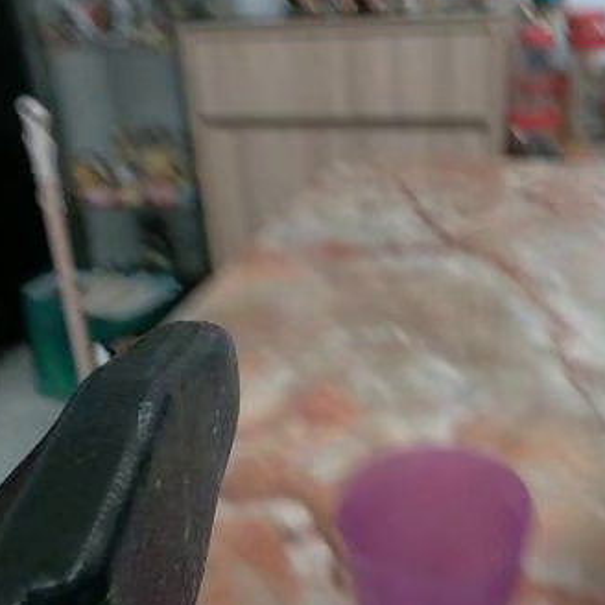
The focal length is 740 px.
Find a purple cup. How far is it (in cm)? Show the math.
Location: (436, 521)
Opposite edges: (350, 551), (513, 592)
Span in the image = √((513 − 350)² + (592 − 551)²) = 168 px
Actual span ≈ 6.0 cm
Distance from the camera = focal length × actual span / span in the image = 740 × 6.0 / 168 = 26.4 cm
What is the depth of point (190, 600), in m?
0.082
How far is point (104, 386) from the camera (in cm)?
7.7
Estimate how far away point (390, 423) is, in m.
0.469
